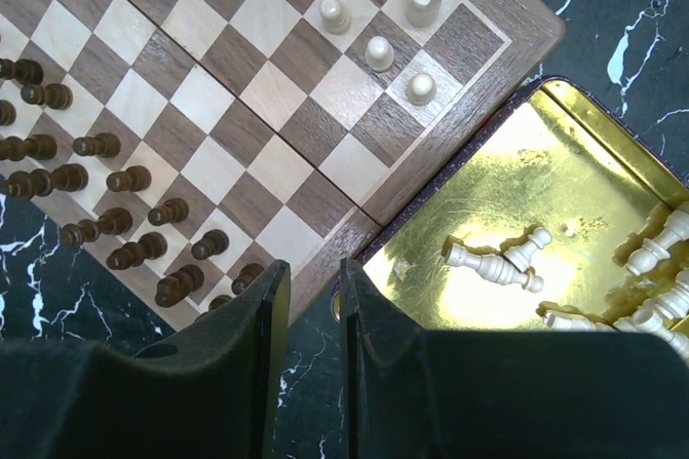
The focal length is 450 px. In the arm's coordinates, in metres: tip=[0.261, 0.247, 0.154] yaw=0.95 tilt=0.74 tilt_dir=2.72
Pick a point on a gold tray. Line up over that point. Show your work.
Gold tray: pixel (560, 174)
Spot straight below the gripper: (353, 218)
Offset right in the image ≈ 0.119 m
Offset up in the image ≈ 0.026 m
Image right, in the arm's axes = (cos(yaw), sin(yaw)) = (cos(0.95), sin(0.95)) = (0.582, 0.813)
Image up, in the arm's axes = (-sin(yaw), cos(yaw)) = (-0.813, 0.582)
Move = offset right × image right + offset up × image up = 0.119 × (0.582, 0.813) + 0.026 × (-0.813, 0.582) = (0.048, 0.112) m
Goal = tip + move = (0.261, 0.247) + (0.048, 0.112) = (0.309, 0.359) m
Length of the move = √(0.048² + 0.112²) = 0.122 m
Lined up to begin with (within 0.02 m)? 0.122 ≥ 0.02, so no
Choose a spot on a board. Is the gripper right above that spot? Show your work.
Board: pixel (236, 11)
Spot straight below the gripper: (353, 218)
Offset right in the image ≈ -0.066 m
Offset up in the image ≈ 0.116 m
Image right, in the arm's axes = (cos(yaw), sin(yaw)) = (cos(0.95), sin(0.95)) = (0.582, 0.813)
Image up, in the arm's axes = (-sin(yaw), cos(yaw)) = (-0.813, 0.582)
Move = offset right × image right + offset up × image up = -0.066 × (0.582, 0.813) + 0.116 × (-0.813, 0.582) = (-0.133, 0.014) m
Goal = tip + move = (0.261, 0.247) + (-0.133, 0.014) = (0.128, 0.261) m
Length of the move = √((-0.133)² + 0.014²) = 0.134 m
Lined up (within 0.02 m)? 0.134 ≥ 0.02, so no
